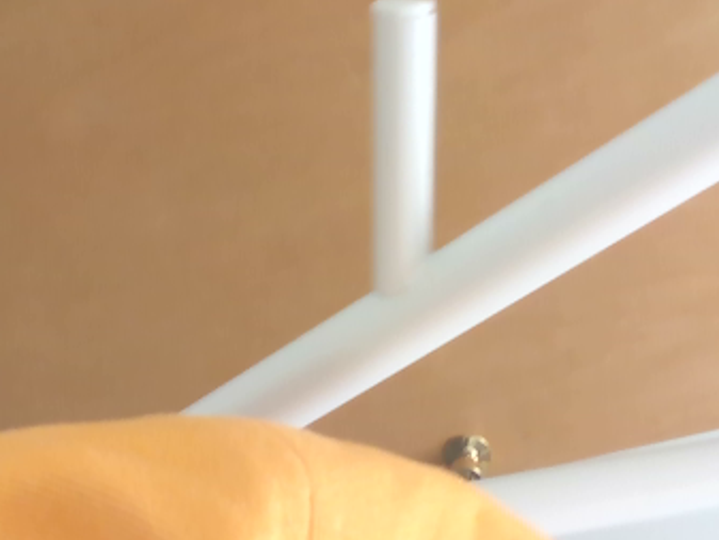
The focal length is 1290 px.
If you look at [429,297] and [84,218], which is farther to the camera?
[84,218]

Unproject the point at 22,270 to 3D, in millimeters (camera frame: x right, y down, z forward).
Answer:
(-462, 0, 1766)

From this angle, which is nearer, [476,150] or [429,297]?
[429,297]

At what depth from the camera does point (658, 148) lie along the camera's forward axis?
25.6cm

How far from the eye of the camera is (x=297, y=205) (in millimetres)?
1662

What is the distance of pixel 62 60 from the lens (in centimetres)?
158.7

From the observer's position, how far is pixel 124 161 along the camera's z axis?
1.650 meters

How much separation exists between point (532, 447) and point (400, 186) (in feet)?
5.325

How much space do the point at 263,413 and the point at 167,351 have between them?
1.546 metres

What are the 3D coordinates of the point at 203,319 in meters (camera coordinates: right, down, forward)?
(-0.215, 0.068, 1.780)

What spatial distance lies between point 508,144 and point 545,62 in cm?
11.4

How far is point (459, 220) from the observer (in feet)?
5.444

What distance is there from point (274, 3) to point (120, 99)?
237mm

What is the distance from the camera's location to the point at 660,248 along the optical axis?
165.2cm

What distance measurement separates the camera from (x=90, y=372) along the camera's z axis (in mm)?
1859

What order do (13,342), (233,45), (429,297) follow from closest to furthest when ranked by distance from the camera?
(429,297) → (233,45) → (13,342)

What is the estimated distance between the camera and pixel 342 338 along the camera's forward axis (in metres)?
0.287

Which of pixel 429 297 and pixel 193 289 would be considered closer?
pixel 429 297

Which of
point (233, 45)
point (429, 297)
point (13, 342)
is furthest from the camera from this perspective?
point (13, 342)

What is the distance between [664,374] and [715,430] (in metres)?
0.108

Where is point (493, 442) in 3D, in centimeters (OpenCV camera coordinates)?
(19.3, 24.9, 186.5)

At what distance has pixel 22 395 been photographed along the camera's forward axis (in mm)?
1902

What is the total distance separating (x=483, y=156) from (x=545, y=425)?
0.439m
